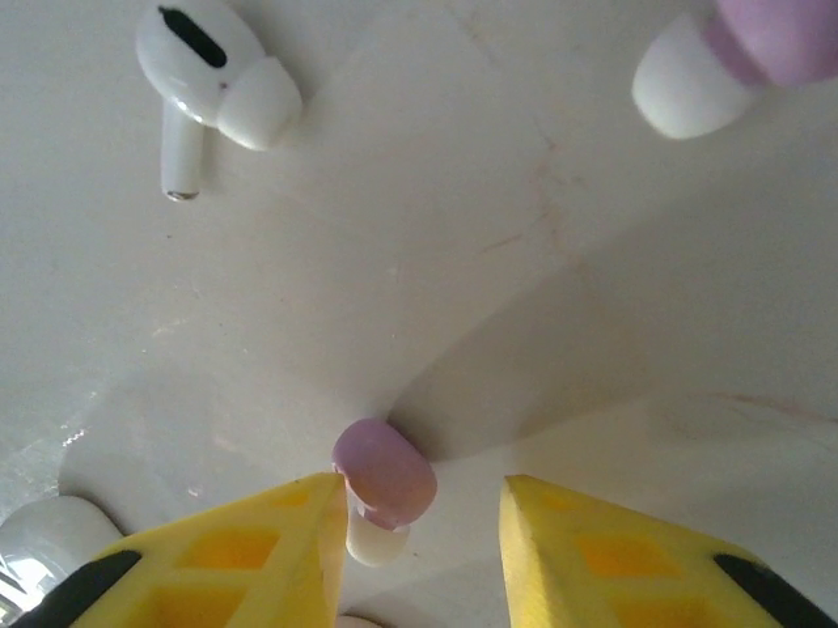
To push the white stemmed earbud located at (211,85) away from the lilac earbud located at (382,480), which side of the white stemmed earbud located at (211,85) does my hand go on, right or left, from the camera's view?
a. right
b. left
a
Suppose the picture is shown in a mirror. Does the white stemmed earbud located at (211,85) then appear on the right?
a. yes
b. no
a
Suppose the image is mirrored top-to-bottom; is the lilac earbud located at (382,480) then positioned lower in it than the white stemmed earbud located at (211,85)?
a. no
b. yes
a
Which of the lilac earbud located at (382,480) or the white stemmed earbud located at (211,85) would a wiper moving downward from the image's top border reach sooner?
a. the white stemmed earbud
b. the lilac earbud
a
